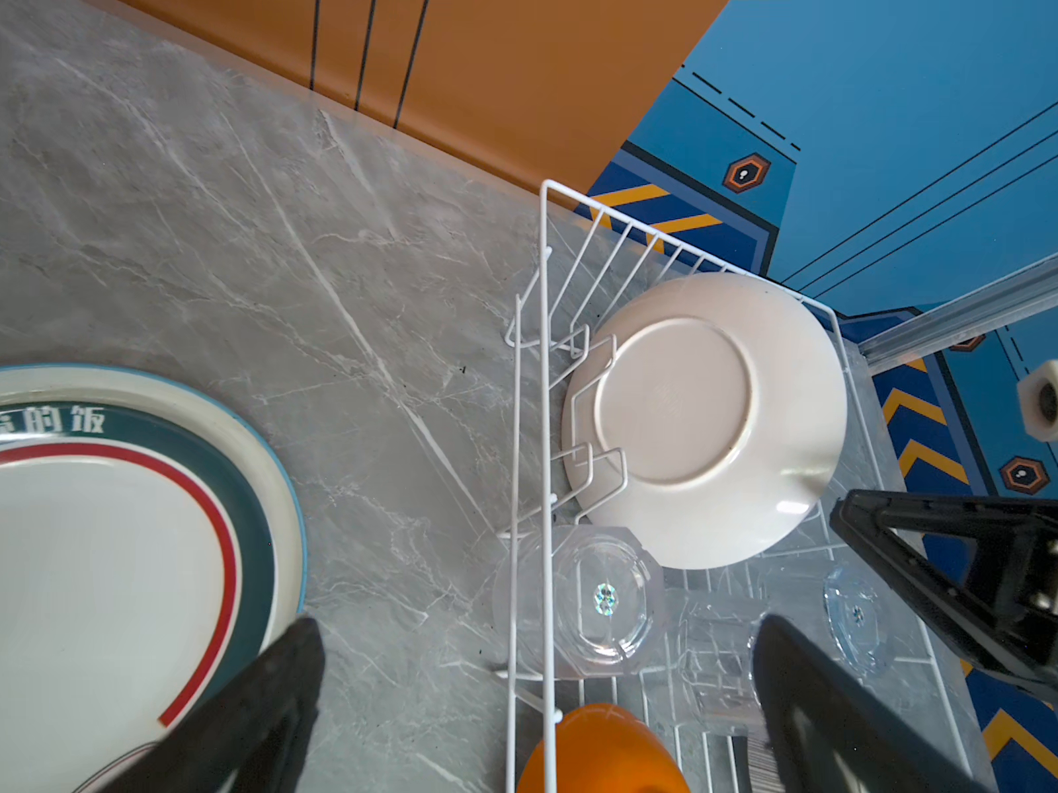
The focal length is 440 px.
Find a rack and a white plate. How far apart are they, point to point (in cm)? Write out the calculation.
Rack: at (595, 276), depth ~ 46.4 cm
White plate: at (719, 400), depth ~ 26.9 cm
Gap across the image ~ 12.7 cm
Depth gap = 46.4 - 26.9 = 19.5 cm
Straight-line distance = sqrt(gap across the image**2 + depth gap**2) = sqrt(12.7**2 + 19.5**2) = 23.3 cm
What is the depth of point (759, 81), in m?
0.389
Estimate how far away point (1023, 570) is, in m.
0.178
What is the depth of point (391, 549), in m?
0.281
